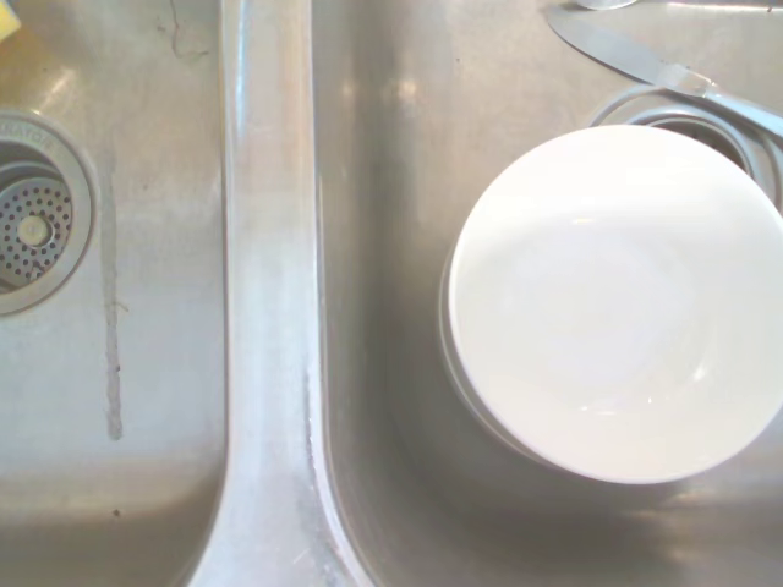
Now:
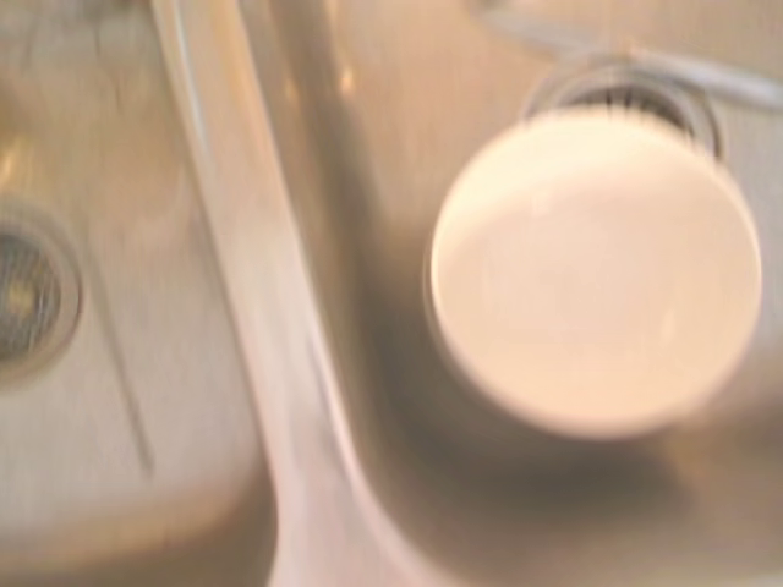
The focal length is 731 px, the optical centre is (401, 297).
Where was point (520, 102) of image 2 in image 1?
[578, 122]
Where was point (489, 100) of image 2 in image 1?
[547, 115]
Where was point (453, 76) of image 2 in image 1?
[514, 83]
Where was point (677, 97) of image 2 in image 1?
[742, 145]
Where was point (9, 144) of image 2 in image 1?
[54, 65]
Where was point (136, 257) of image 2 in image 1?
[154, 202]
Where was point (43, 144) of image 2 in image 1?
[87, 72]
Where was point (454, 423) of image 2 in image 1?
[444, 441]
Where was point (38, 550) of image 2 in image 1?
out of view
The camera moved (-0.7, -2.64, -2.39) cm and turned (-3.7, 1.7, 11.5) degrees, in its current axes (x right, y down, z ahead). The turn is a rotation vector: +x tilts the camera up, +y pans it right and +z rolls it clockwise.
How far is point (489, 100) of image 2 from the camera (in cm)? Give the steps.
In image 1: (547, 115)
Lens distortion: small
Corrected for the turn = (547, 115) rotated by (3.7, -1.7, -11.5) degrees = (483, 41)
Parallax in y = 41 - 100 = -59 px
Pixels from centre = 41 - 297 = -256 px
Depth = (focal length · move down - pixels from centre · move ahead) / parallax = (731 · (-2.64) - (-256) · (-2.39)) / (-59) = (-1929.84 - 611.84) / (-59) = -2541.68 / (-59) = 43.1 cm
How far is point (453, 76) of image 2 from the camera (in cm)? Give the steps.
In image 1: (514, 83)
Lens distortion: small
Corrected for the turn = (514, 83) rotated by (3.7, -1.7, -11.5) degrees = (444, 15)
Parallax in y = 15 - 76 = -61 px
Pixels from centre = 15 - 297 = -282 px
Depth = (focal length · move down - pixels from centre · move ahead) / parallax = (731 · (-2.64) - (-282) · (-2.39)) / (-61) = (-1929.84 - 673.98) / (-61) = -2603.82 / (-61) = 42.7 cm
